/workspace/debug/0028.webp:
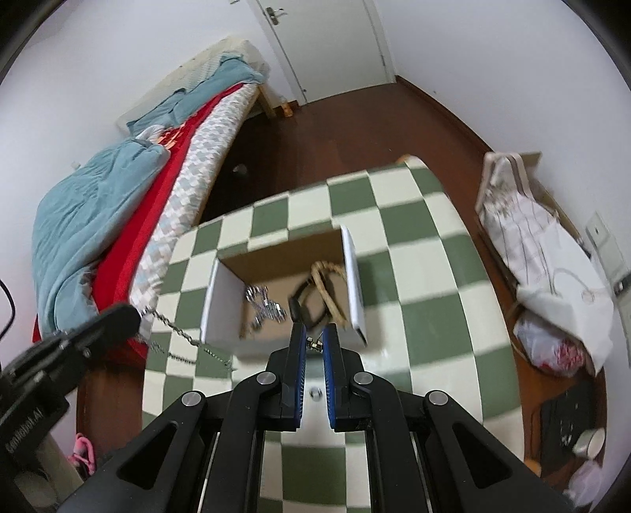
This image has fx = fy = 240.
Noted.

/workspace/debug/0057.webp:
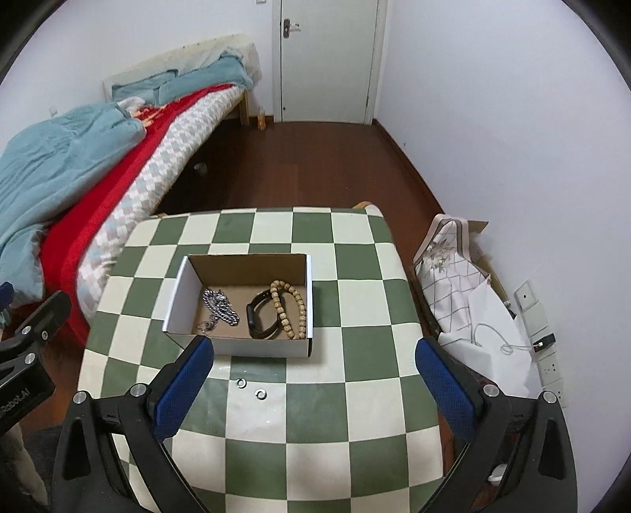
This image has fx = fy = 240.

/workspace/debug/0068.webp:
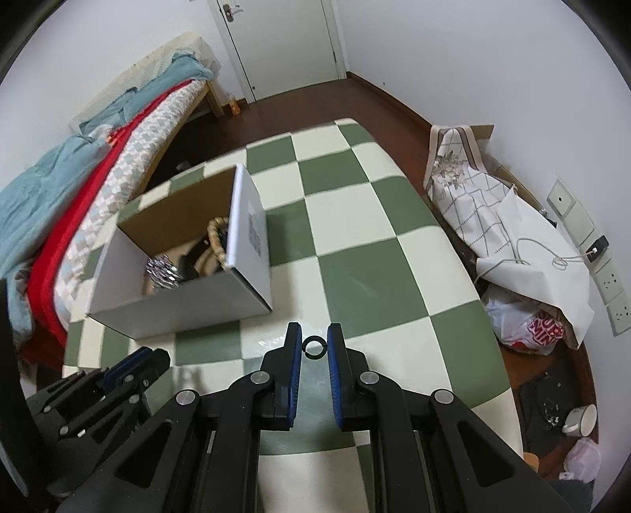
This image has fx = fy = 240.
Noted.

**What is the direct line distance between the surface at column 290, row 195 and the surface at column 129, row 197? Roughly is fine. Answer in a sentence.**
I get 22 inches.

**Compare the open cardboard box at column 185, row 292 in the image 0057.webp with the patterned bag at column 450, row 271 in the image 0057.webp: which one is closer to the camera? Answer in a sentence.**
The closer one is the open cardboard box.

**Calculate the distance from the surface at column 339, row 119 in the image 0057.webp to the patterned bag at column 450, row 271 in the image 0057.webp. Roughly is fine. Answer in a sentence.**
It comes to 76 inches.

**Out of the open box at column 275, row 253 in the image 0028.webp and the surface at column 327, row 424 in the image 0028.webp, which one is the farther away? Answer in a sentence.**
The open box at column 275, row 253 in the image 0028.webp is the farther one.

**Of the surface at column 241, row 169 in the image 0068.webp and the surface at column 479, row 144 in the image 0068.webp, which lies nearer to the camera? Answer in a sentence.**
That would be the surface at column 241, row 169 in the image 0068.webp.

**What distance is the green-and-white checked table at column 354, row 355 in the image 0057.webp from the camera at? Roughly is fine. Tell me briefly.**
12 inches.

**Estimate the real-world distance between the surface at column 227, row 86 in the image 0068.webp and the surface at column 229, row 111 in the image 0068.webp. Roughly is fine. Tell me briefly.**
Roughly 10 inches.

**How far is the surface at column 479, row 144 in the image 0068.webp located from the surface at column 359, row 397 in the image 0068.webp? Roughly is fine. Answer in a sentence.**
The distance is about 31 inches.

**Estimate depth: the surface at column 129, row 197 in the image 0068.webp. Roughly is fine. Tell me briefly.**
20 inches from the camera.

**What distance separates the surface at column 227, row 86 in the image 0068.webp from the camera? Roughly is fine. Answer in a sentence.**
The surface at column 227, row 86 in the image 0068.webp sits about 62 inches away.

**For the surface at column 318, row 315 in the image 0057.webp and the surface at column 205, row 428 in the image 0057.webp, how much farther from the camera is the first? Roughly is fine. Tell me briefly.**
Roughly 4 inches farther from the camera.

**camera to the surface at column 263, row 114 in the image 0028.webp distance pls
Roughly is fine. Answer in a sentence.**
The camera is 78 inches from the surface at column 263, row 114 in the image 0028.webp.

